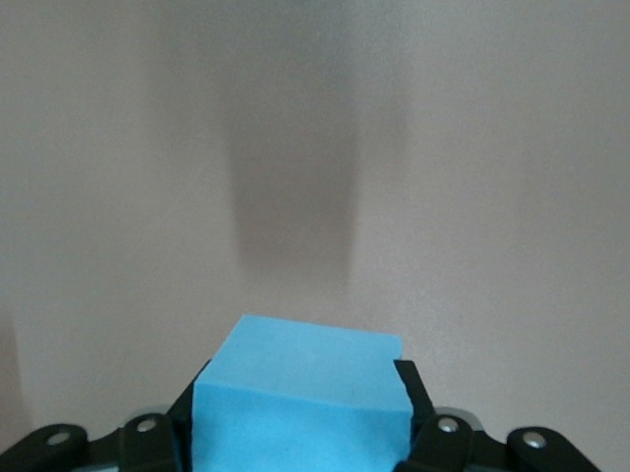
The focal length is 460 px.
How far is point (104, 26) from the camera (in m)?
0.26
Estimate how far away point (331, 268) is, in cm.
27.9
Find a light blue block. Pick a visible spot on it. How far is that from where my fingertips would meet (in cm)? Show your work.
Where the fingertips would meet: at (310, 401), depth ~ 16.4 cm
Light blue block: at (302, 412), depth ~ 11.3 cm
Ahead = object depth - fingertip depth = 11.3 - 16.4 = -5.1 cm
Right of the fingertips ~ 0.1 cm
Down from the fingertips ~ -1.6 cm
Total distance = sqrt(ahead**2 + right**2 + down**2) = sqrt((-5.1)**2 + 0.1**2 + (-1.6)**2) = 5.3 cm
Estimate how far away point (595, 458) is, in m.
0.29
